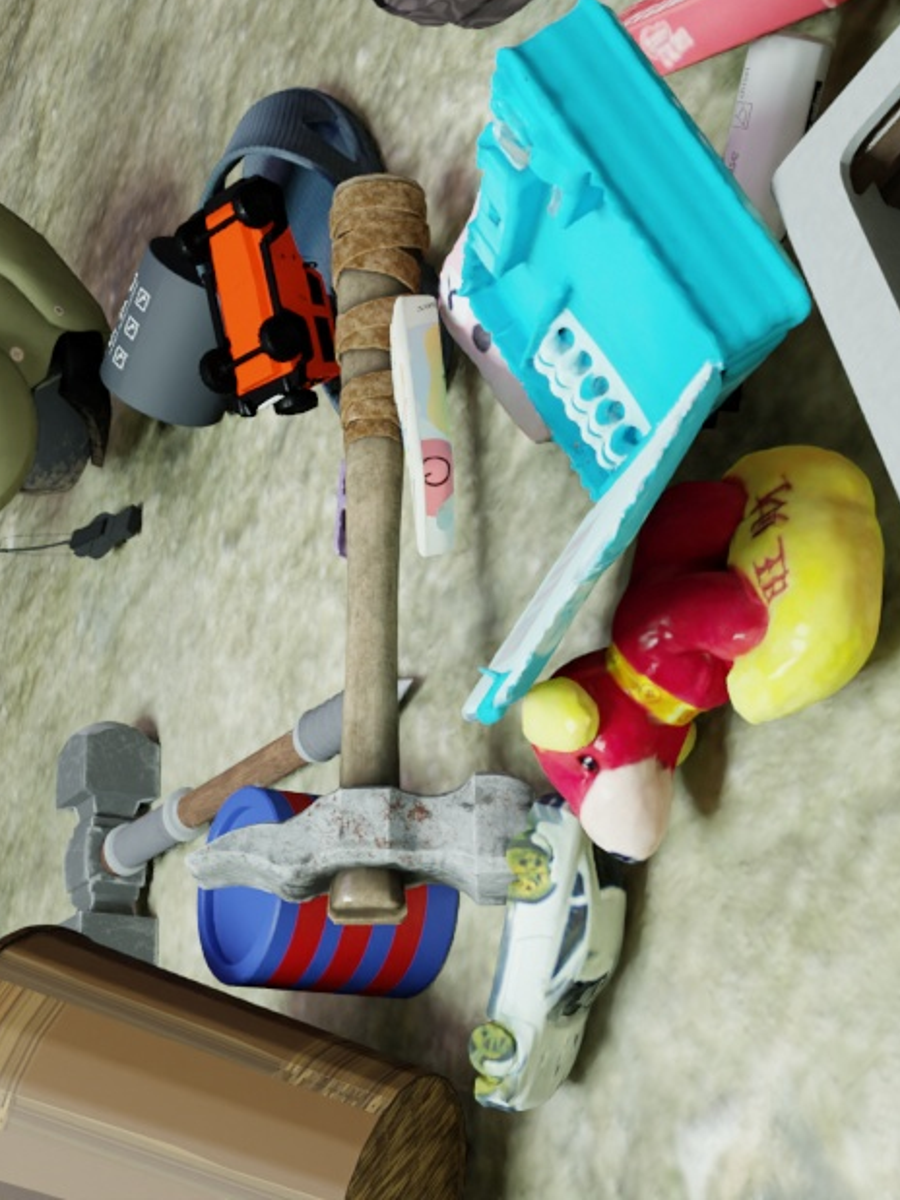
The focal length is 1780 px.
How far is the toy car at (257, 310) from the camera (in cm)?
76.2
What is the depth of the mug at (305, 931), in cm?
70.5
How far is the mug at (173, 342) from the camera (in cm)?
96.2
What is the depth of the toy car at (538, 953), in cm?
57.7
